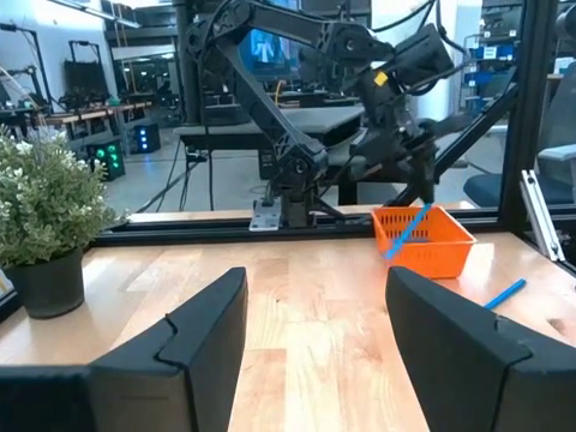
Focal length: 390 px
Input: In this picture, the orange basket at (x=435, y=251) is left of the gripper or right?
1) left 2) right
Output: 2
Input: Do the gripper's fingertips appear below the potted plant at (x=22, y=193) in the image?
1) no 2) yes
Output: 2
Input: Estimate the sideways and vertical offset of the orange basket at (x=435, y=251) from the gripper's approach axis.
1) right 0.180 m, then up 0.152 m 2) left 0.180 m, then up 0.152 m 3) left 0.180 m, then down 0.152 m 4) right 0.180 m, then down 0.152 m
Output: 4
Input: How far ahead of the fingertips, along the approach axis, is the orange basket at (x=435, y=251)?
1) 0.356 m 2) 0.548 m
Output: 1
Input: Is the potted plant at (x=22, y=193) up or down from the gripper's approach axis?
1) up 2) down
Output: 2
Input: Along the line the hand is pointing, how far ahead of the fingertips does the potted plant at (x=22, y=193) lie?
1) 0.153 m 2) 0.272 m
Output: 2
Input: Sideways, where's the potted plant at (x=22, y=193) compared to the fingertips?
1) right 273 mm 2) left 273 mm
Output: 2
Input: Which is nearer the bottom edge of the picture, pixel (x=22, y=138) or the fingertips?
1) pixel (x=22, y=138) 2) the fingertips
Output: 2
